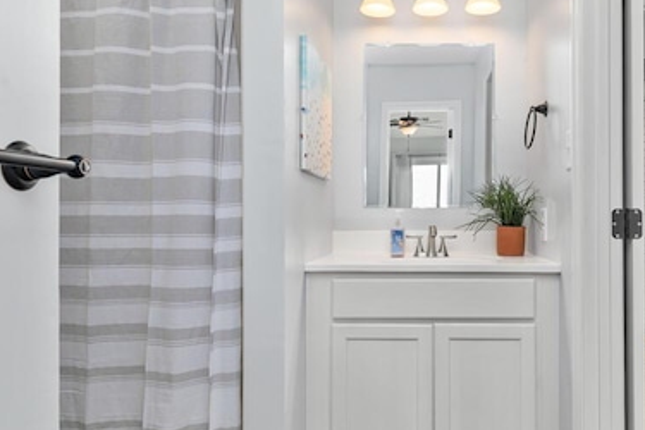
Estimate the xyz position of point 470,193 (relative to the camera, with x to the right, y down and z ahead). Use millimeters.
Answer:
(712, -103, 3107)

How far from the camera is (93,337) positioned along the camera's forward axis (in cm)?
220

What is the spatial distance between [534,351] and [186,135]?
1.41 metres

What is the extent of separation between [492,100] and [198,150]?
5.11 feet

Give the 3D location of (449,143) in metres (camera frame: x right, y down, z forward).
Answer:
(0.62, -0.35, 3.14)

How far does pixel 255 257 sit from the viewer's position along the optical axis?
203cm

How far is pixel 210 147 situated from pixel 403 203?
126 cm

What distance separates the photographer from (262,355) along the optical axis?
205 cm

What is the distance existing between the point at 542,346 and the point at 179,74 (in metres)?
1.55

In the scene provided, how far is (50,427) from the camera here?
784 millimetres

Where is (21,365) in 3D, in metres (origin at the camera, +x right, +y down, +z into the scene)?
(-0.30, 0.15, 0.72)

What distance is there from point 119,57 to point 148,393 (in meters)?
1.06

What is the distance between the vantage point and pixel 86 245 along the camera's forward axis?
2.21 m

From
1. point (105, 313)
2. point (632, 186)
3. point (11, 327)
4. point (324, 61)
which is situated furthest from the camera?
point (324, 61)

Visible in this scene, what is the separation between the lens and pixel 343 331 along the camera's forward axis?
241 centimetres

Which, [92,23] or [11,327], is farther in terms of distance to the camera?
[92,23]

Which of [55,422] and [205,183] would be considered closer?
[55,422]

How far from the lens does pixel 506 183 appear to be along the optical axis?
9.57 ft

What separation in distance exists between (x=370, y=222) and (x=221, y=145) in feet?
3.88

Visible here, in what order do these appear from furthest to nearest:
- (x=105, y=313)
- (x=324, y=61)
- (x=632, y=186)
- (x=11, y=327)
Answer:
(x=324, y=61)
(x=105, y=313)
(x=632, y=186)
(x=11, y=327)

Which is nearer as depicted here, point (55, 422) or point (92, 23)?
point (55, 422)

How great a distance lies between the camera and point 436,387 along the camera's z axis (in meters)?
2.38

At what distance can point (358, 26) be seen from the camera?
3159 mm
